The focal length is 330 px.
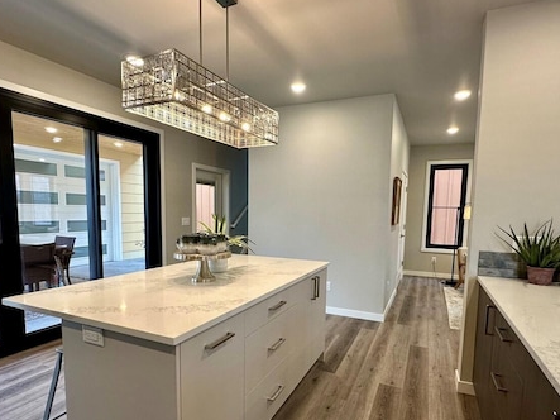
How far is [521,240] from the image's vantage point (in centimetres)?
219

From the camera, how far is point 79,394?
134 cm

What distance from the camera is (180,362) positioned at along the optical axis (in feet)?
3.69

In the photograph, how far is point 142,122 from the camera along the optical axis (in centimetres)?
415

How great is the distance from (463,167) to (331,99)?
385 cm

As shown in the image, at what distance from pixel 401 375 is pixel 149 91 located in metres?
2.69

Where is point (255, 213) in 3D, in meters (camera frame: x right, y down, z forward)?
(-0.32, 0.07, 4.60)

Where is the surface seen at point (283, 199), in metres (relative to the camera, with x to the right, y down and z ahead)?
(0.06, -0.12, 4.43)

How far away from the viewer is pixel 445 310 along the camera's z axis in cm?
430

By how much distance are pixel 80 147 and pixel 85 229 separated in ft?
2.83

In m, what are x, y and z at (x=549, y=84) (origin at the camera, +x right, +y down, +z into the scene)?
(1.71, -0.78, 2.16)

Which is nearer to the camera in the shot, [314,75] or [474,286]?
[474,286]

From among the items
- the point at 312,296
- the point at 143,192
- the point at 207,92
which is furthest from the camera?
the point at 143,192

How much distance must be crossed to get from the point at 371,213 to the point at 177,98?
8.82ft

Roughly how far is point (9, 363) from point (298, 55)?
357cm

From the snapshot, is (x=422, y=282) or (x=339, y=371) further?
(x=422, y=282)

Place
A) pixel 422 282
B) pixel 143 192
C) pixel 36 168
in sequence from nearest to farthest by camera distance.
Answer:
1. pixel 36 168
2. pixel 143 192
3. pixel 422 282

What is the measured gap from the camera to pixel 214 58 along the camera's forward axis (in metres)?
3.15

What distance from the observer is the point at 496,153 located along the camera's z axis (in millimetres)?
2255

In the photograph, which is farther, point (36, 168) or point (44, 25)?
point (36, 168)

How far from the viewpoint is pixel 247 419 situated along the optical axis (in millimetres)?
1574

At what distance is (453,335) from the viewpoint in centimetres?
338

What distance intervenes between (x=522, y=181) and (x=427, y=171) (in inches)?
188
